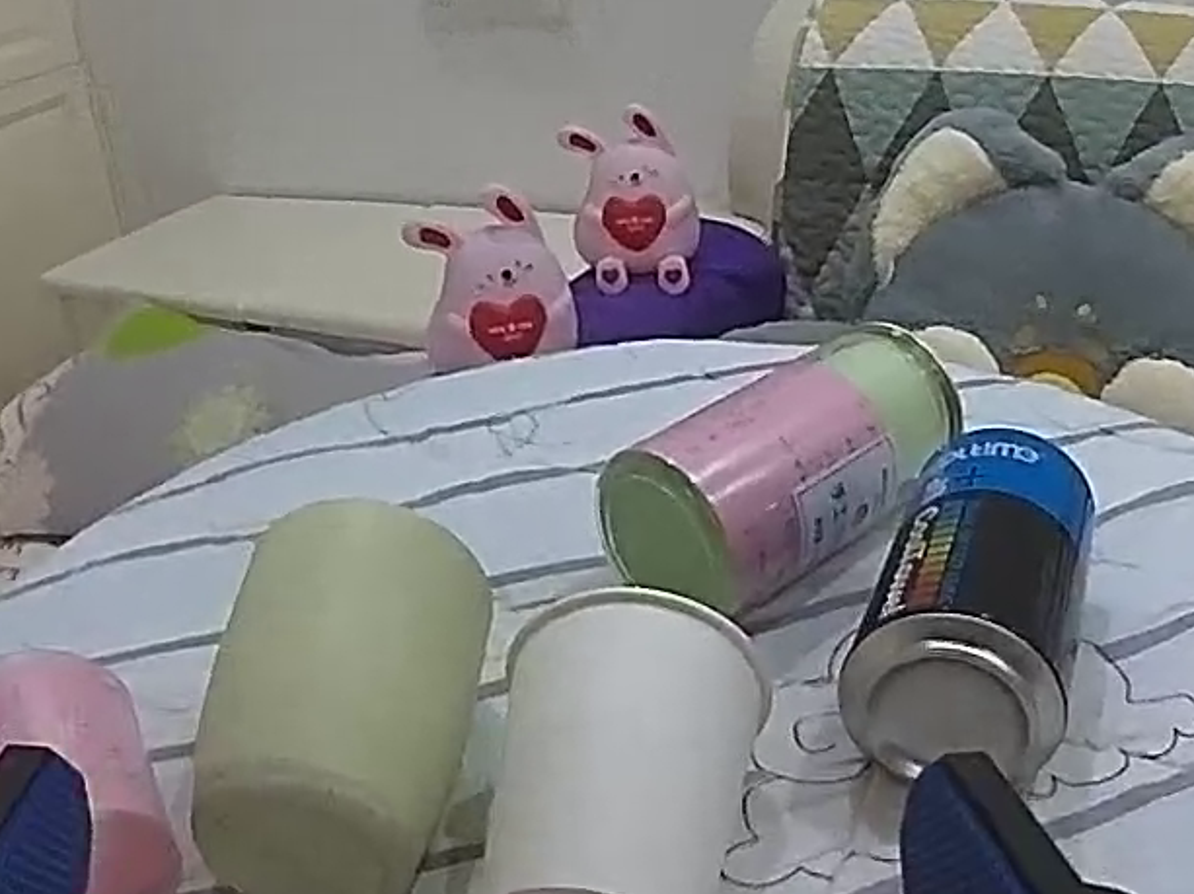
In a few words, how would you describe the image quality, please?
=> Somewhat soft and grainy, with little fine detail.
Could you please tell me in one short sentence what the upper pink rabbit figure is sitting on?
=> It is sitting on a rounded purple object.
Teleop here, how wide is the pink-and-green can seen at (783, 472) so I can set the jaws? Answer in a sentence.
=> The pink-and-green can seen at (783, 472) is approximately 65 millimetres in width.
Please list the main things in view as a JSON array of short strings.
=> ["pink rabbit figures with red hearts", "rounded purple object", "grey plush animal", "patterned quilted fabric", "pink and green can", "black and blue can", "white cup", "pale green cylinder", "pink cylindrical object", "white striped surface", "gripper fingers"]
